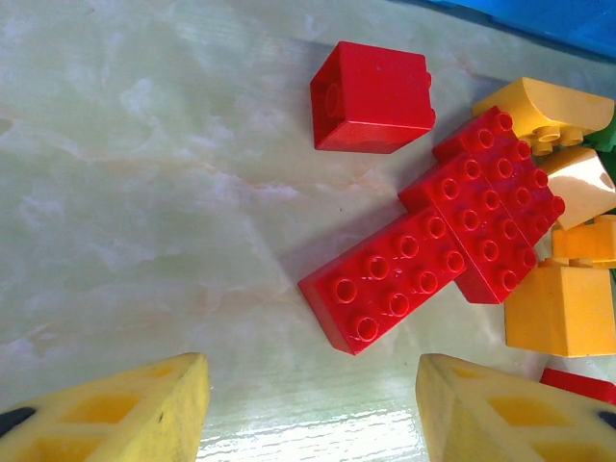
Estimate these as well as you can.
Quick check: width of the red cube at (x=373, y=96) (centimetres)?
approx. 5.0 centimetres
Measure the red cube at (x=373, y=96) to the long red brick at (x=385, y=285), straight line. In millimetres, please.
approx. 71 millimetres
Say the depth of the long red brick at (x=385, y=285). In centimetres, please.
approx. 14.6 centimetres
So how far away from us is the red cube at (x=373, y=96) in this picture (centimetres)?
approx. 14.1 centimetres
